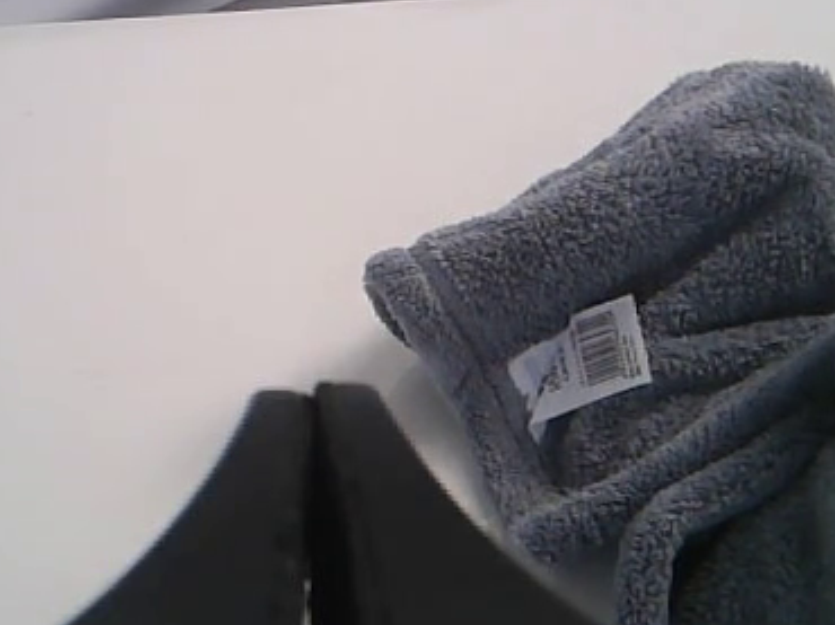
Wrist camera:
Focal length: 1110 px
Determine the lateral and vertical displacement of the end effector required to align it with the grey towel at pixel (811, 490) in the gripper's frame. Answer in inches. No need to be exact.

5 inches to the right and 3 inches down

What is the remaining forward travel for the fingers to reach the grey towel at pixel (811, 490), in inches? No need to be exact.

~5 inches

